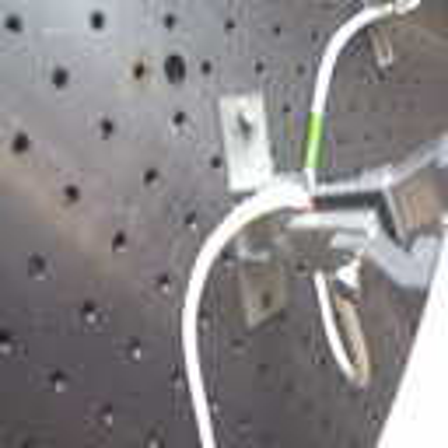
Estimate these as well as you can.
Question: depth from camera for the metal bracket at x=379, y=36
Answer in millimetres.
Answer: 264 mm

